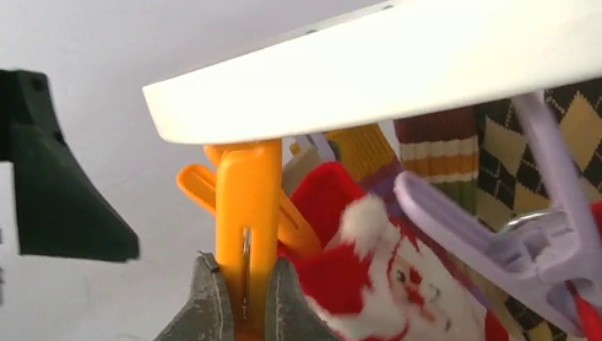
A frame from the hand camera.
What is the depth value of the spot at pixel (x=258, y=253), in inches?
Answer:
4.9 in
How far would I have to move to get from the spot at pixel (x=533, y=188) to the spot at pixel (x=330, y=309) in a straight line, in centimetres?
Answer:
17.5 cm
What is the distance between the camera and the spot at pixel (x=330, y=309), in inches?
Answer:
6.4 in
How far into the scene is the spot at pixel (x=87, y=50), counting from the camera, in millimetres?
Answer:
631 mm
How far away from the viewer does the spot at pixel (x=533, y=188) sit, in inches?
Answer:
11.5 in
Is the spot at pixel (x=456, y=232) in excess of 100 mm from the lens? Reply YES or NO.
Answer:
YES
